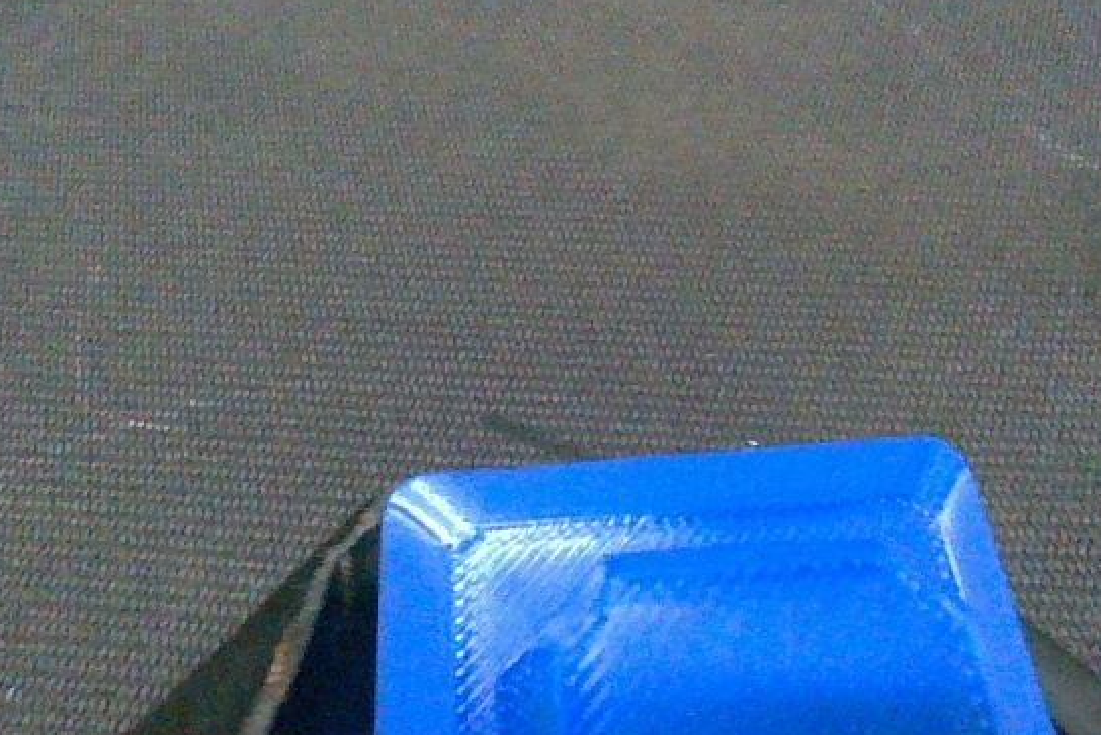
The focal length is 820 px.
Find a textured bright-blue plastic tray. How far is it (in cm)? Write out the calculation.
Location: (745, 630)
Edges: (381, 628), (1019, 628)
Apparent size = 1019 − 381 = 638 px
Actual size ≈ 5.1 cm
Depth = focal length × actual size ÷ apparent size = 820 × 5.1 ÷ 638 = 6.6 cm
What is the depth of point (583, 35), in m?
0.192
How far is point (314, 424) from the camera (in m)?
0.144
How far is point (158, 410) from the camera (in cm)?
14.7
